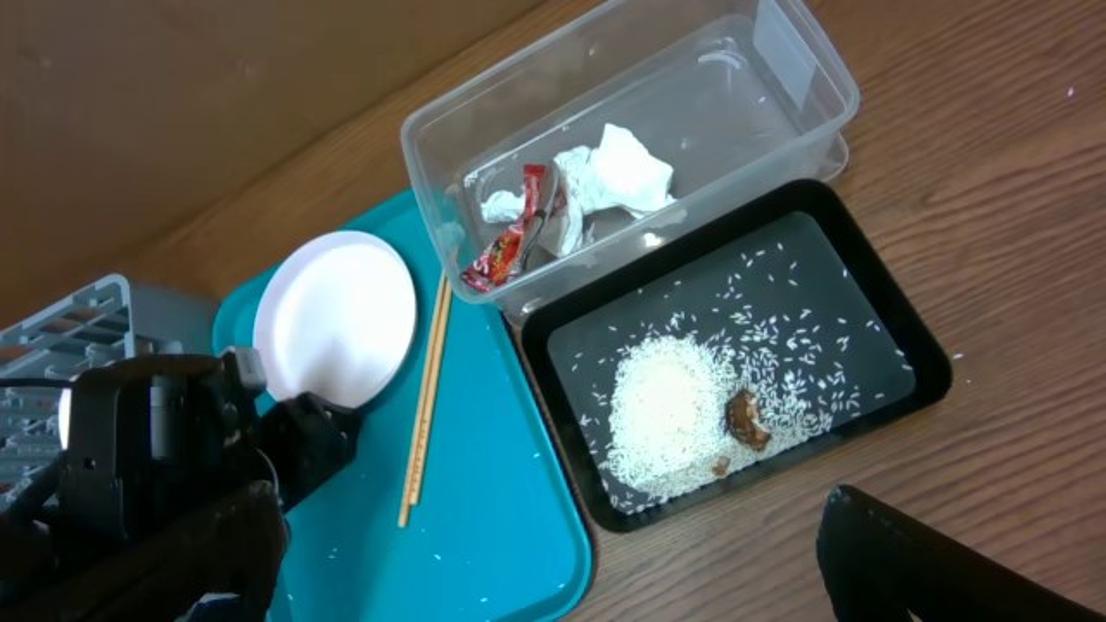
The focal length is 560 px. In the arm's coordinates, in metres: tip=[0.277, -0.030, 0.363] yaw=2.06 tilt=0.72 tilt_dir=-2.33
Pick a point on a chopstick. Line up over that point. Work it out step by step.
Chopstick: at (436, 346)
Where the gripper would land: (677, 465)
Error right in the image: about -0.216 m
Error up in the image: about 0.105 m
Image right, in the arm's axes = (cos(yaw), sin(yaw)) = (cos(2.06), sin(2.06)) = (-0.470, 0.883)
Image up, in the arm's axes = (-sin(yaw), cos(yaw)) = (-0.883, -0.470)
Move = error right * image right + error up * image up = -0.216 * (-0.470, 0.883) + 0.105 * (-0.883, -0.470) = (0.009, -0.240) m
Goal = tip + move = (0.277, -0.030) + (0.009, -0.240) = (0.286, -0.270) m
Length of the move = sqrt(0.009^2 + (-0.240)^2) = 0.240 m
Already lined up (within 0.02 m)? 0.240 >= 0.02, so no
